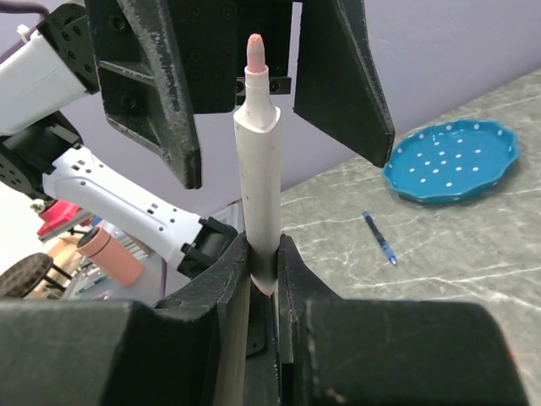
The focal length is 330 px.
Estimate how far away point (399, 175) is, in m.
0.56
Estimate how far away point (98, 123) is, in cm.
65.1
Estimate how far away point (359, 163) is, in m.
0.66
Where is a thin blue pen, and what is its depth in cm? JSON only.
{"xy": [376, 233], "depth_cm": 50.2}
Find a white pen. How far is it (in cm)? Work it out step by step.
Pixel: (256, 118)
Edge pixels: (239, 164), (280, 164)
Size in pixels = 280 - 239 = 41 px
True size ≈ 1.1 cm
Depth = focal length · true size / size in pixels = 330 · 1.1 / 41 = 8.9 cm
